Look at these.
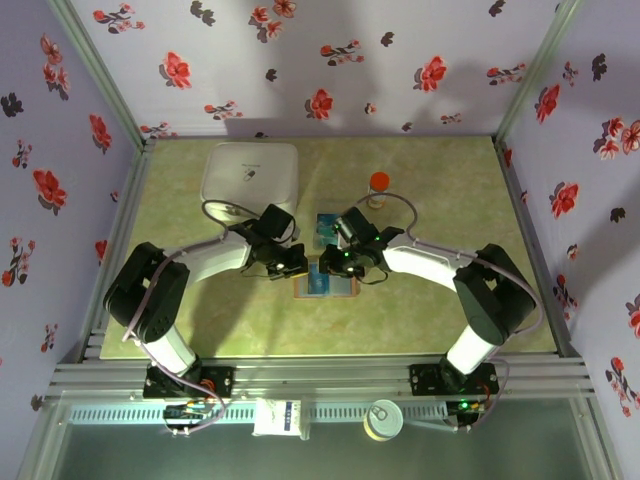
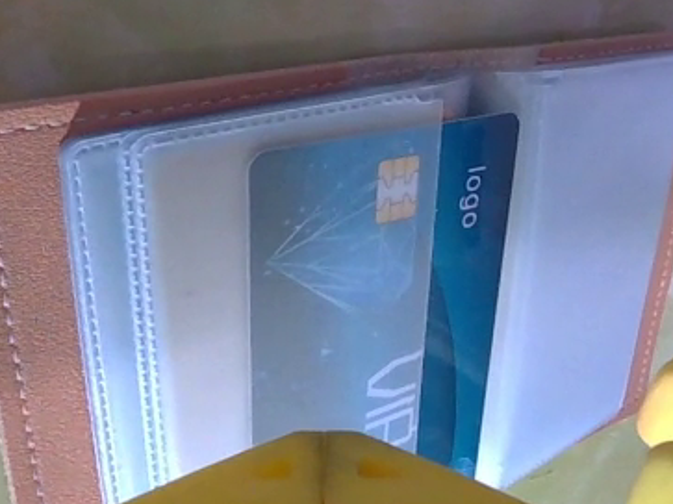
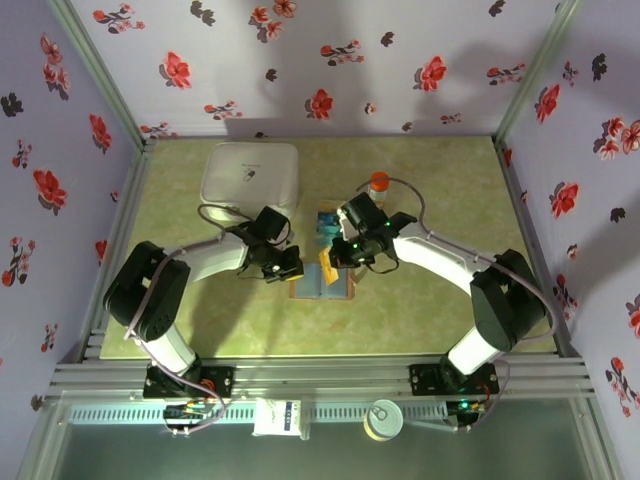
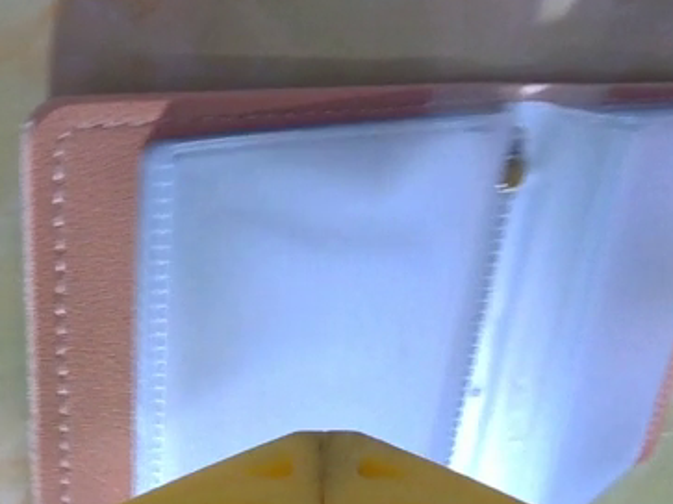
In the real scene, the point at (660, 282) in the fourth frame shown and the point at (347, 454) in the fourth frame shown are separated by 0.098 m, point to point.
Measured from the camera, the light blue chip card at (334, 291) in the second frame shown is 0.119 m away.
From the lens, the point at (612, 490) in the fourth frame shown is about 0.216 m away.
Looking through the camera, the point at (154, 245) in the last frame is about 0.090 m away.
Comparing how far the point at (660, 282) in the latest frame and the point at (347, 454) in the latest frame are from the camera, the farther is the point at (660, 282) in the latest frame.
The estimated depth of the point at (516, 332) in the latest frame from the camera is 0.135 m.
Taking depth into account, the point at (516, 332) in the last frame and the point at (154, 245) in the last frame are 0.073 m apart.
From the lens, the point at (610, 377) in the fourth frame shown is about 0.158 m away.
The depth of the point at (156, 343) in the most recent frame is 0.097 m.
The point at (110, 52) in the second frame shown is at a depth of 0.097 m.
